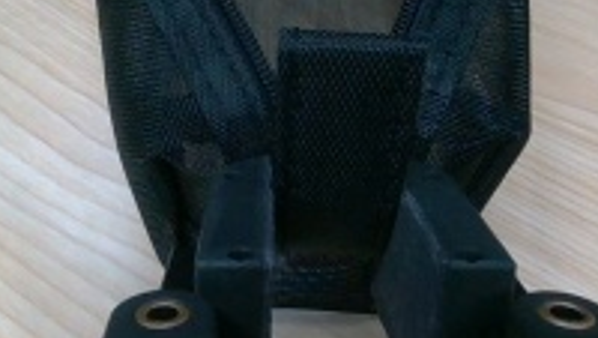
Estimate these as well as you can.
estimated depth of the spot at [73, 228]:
6.2 in
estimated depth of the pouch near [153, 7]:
3.8 in
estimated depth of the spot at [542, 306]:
2.9 in
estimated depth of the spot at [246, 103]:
3.7 in
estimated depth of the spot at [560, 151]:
7.2 in
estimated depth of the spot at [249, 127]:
3.7 in
